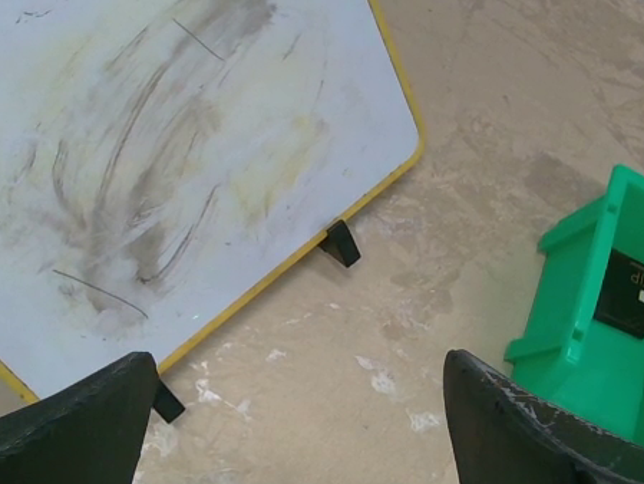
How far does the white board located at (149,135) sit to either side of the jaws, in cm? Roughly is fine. left 8 cm
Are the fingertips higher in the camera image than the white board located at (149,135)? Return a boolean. false
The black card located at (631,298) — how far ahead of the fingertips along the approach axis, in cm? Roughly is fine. approx. 18 cm
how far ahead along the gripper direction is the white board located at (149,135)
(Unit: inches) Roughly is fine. approx. 6 in
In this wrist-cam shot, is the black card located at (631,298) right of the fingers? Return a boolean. true
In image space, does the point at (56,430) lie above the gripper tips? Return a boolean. false
